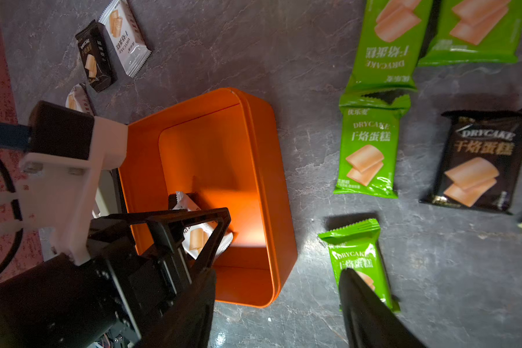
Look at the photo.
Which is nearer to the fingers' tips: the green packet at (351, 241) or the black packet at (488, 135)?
The green packet.

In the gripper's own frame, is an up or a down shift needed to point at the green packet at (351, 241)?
Down.

